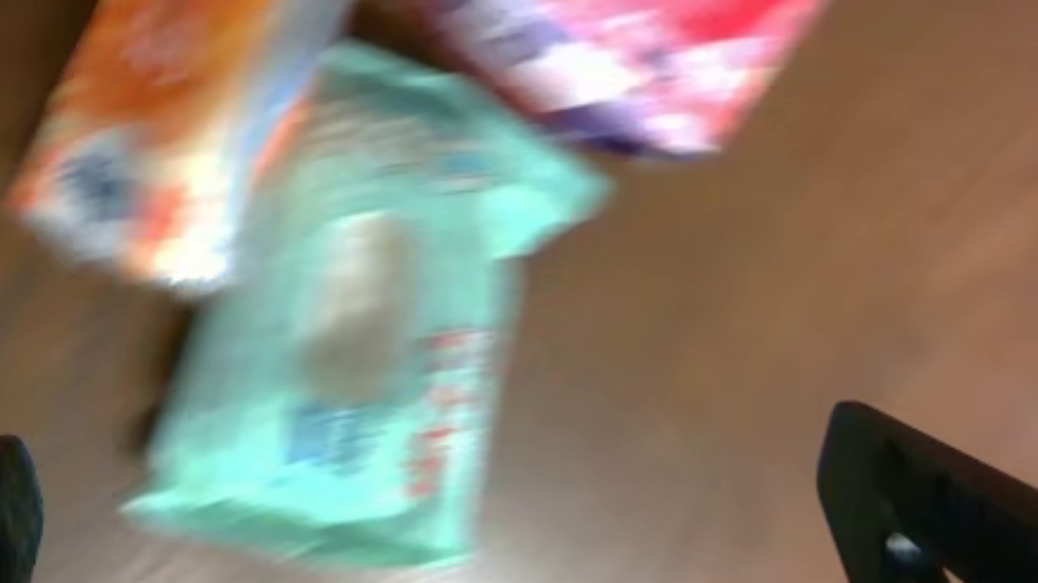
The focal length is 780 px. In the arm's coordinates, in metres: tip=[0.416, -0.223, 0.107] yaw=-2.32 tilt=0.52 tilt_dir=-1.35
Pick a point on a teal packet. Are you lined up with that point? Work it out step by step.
Teal packet: at (324, 434)
Where the gripper would land: (300, 359)
Offset right in the picture ~ 0.006 m
Offset up in the picture ~ -0.017 m
Picture right, in the arm's axes = (cos(yaw), sin(yaw)) = (cos(-2.32), sin(-2.32)) = (-0.681, -0.732)
Picture up, in the arm's axes = (-sin(yaw), cos(yaw)) = (0.732, -0.681)
Move = offset right * picture right + offset up * picture up = 0.006 * (-0.681, -0.732) + (-0.017) * (0.732, -0.681) = (-0.017, 0.007) m
New position = tip + move = (0.416, -0.223) + (-0.017, 0.007) = (0.399, -0.216) m
Distance to move = sqrt((-0.017)**2 + 0.007**2) = 0.018 m
Lined up (within 0.02 m)? 0.018 < 0.02, so yes
